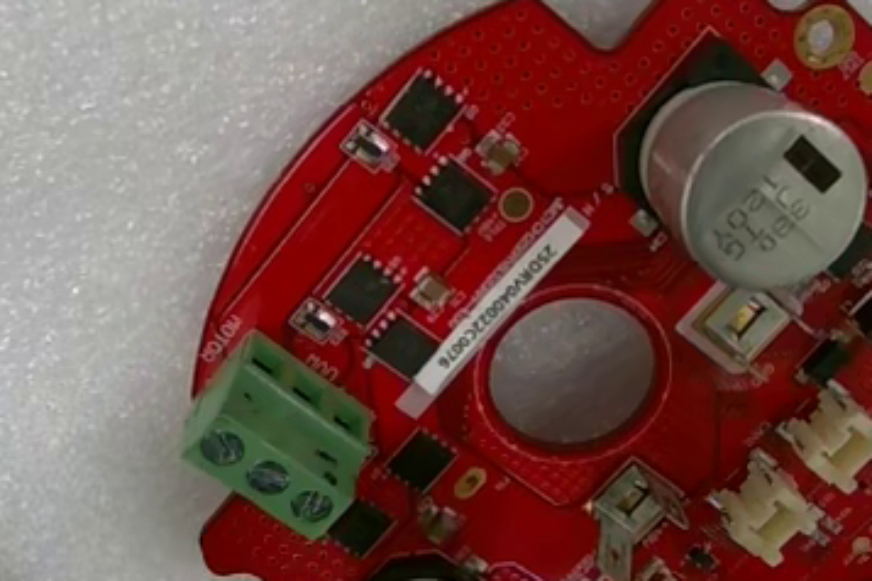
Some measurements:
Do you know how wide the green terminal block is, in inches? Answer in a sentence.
The green terminal block measures 0.7 inches across.
